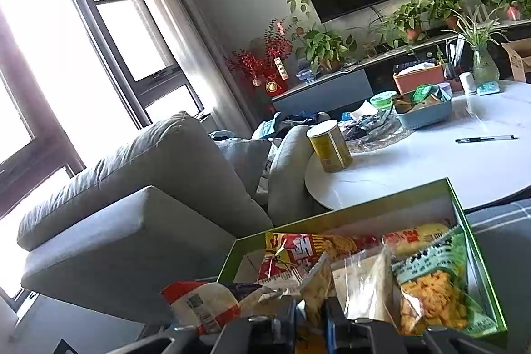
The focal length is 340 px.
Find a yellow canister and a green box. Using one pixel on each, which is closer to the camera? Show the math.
Yellow canister: pixel (326, 137), depth ≈ 75.7 cm
Green box: pixel (432, 202), depth ≈ 33.1 cm
Comparison: 33.1 < 75.7
Answer: green box
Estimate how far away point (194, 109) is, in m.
1.995
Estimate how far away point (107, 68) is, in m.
1.366
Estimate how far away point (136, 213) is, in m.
0.396
